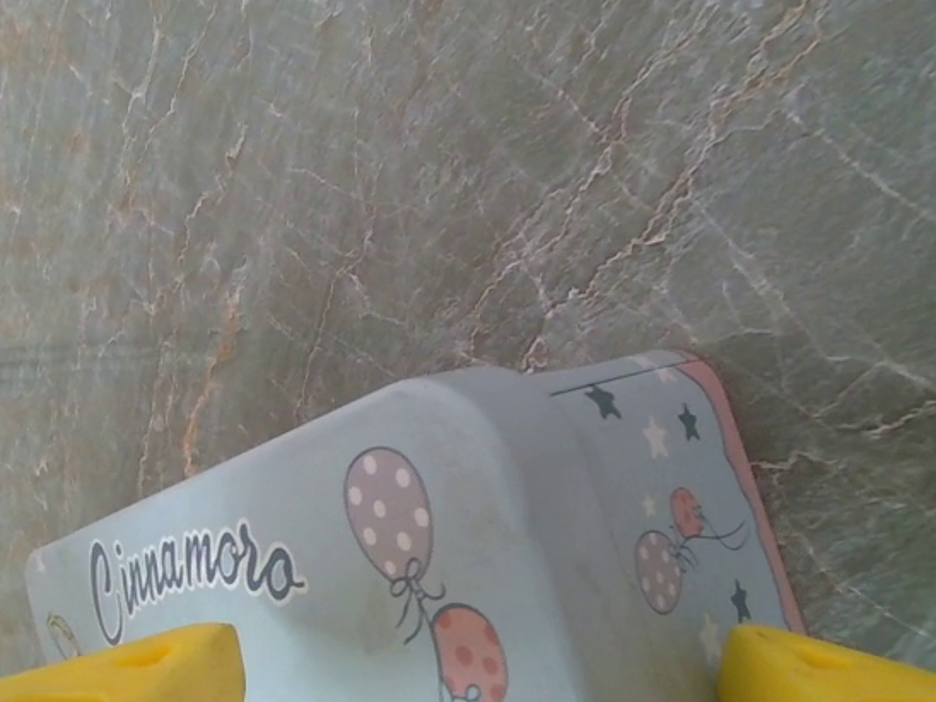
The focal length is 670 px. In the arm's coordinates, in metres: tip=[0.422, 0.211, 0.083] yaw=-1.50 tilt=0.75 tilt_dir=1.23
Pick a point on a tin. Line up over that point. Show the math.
Tin: at (491, 564)
Where the gripper would land: (481, 655)
Offset right in the picture ≈ 0.011 m
Offset up in the picture ≈ 0.020 m
Picture right, in the arm's axes = (cos(yaw), sin(yaw)) = (cos(-1.50), sin(-1.50)) = (0.071, -0.997)
Picture up, in the arm's axes = (-sin(yaw), cos(yaw)) = (0.997, 0.071)
Move = offset right · picture right + offset up · picture up = 0.011 · (0.071, -0.997) + 0.020 · (0.997, 0.071) = (0.021, -0.010) m
Goal = tip + move = (0.422, 0.211) + (0.021, -0.010) = (0.443, 0.201) m
Distance to move = √(0.021² + (-0.010)²) = 0.023 m
Lined up already (within 0.02 m)? 0.023 ≥ 0.02, so no
